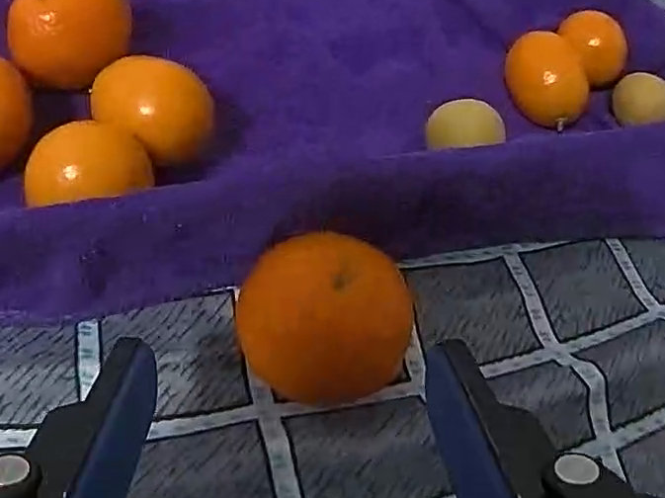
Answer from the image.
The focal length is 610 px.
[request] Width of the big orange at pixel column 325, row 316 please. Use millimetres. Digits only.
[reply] 41
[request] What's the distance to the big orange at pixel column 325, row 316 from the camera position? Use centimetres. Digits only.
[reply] 13.1
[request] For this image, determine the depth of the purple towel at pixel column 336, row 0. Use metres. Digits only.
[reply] 0.252
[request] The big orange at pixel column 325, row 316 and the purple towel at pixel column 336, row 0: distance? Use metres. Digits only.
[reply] 0.165
